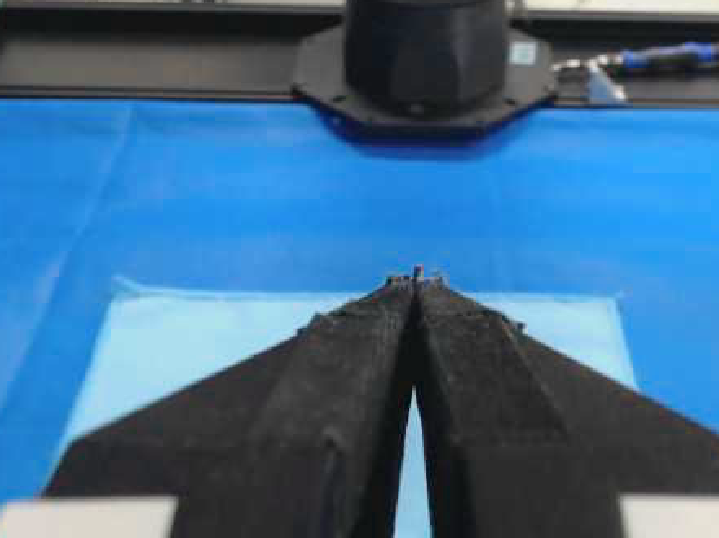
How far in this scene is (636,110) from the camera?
780mm

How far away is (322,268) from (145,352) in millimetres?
481

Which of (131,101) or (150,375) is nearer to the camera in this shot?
(150,375)

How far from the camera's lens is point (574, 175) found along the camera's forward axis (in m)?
0.70

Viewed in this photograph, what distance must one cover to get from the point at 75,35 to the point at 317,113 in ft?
0.85

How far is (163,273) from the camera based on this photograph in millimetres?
614

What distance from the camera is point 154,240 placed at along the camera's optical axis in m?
0.64

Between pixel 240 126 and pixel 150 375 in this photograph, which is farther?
pixel 240 126

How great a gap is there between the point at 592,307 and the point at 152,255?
260 mm

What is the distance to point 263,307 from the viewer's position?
580 mm

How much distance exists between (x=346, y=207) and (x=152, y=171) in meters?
0.14

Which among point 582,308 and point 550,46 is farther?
point 550,46

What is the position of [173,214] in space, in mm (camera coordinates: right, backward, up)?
(-118, -665, 35)

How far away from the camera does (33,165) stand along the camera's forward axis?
0.72m

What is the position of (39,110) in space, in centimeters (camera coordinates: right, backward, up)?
(-24.0, -79.0, 11.9)

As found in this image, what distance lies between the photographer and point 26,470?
10.5 cm

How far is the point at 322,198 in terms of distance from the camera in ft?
2.23

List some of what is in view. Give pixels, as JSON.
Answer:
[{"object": "towel", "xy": [198, 359]}]
